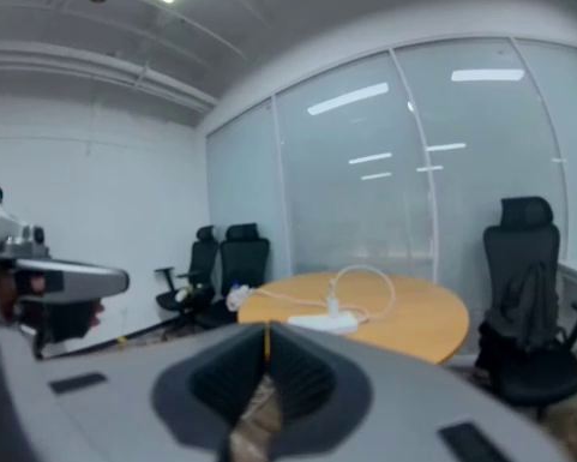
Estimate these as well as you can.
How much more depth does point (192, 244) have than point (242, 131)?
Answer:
approximately 0.32 meters
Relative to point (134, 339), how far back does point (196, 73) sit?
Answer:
approximately 0.69 meters
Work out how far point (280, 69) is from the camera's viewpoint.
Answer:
approximately 1.41 meters
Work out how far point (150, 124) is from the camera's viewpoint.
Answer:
approximately 1.60 meters
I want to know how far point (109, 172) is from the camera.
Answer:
approximately 1.25 meters
